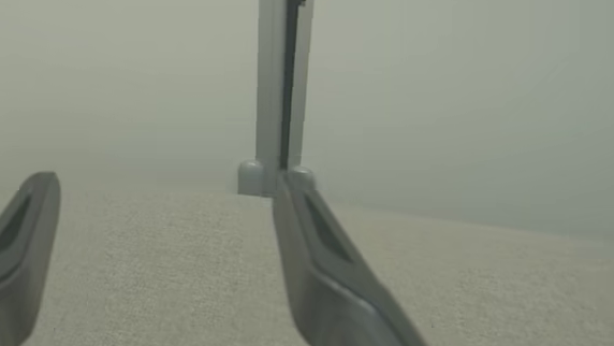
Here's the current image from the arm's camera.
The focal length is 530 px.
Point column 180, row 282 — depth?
~34.7 cm.
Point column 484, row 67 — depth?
~70.9 cm.
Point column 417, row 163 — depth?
~77.8 cm.
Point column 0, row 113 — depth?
~80.2 cm.
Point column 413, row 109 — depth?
~74.3 cm.
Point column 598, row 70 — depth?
~70.2 cm.
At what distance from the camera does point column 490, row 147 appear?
~75.8 cm.
